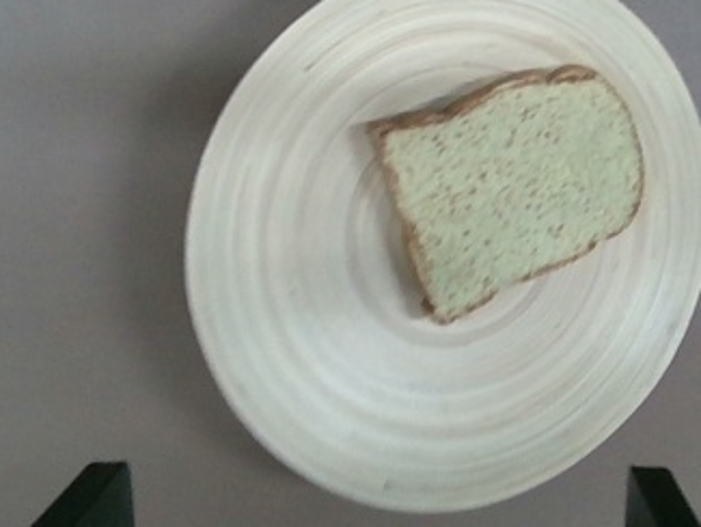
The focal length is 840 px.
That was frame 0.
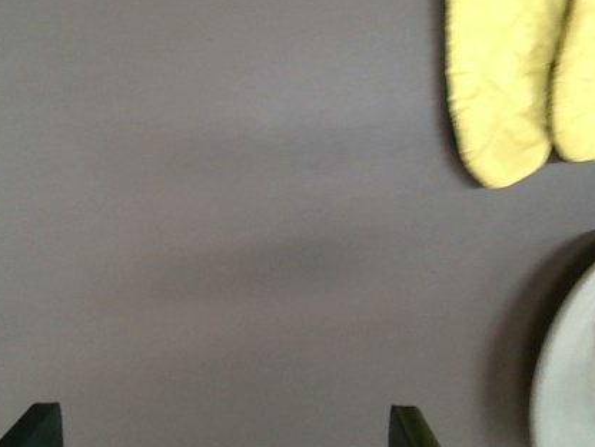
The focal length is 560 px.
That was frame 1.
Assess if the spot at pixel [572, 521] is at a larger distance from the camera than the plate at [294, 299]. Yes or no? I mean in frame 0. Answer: yes
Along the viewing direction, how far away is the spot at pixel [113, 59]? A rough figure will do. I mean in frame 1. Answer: 36 centimeters
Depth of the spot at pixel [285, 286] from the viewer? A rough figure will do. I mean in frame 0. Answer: 44 centimeters
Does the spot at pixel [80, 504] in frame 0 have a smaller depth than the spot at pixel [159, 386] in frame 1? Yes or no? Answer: yes
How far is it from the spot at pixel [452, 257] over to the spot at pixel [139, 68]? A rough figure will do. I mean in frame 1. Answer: 29 centimeters
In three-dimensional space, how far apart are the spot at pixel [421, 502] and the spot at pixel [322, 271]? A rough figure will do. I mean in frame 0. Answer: 14 centimeters
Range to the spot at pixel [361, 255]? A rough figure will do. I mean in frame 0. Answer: 46 centimeters
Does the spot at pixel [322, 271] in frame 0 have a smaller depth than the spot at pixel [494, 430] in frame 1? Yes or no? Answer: yes
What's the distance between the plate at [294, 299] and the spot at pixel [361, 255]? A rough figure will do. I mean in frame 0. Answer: 4 centimeters
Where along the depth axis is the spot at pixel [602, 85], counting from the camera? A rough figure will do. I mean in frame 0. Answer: 44 centimeters
